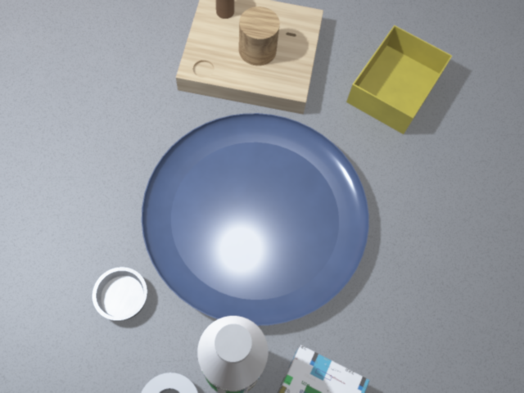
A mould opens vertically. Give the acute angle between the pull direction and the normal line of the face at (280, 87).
0 deg
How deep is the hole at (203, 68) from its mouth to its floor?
0.4 centimetres
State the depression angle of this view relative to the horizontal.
67 deg
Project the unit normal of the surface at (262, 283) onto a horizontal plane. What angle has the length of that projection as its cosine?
90 deg
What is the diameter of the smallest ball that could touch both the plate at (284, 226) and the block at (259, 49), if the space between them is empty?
2.3 centimetres
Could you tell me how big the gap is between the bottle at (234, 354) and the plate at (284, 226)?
1.0 centimetres
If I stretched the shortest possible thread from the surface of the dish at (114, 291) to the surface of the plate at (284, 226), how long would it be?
1.7 centimetres
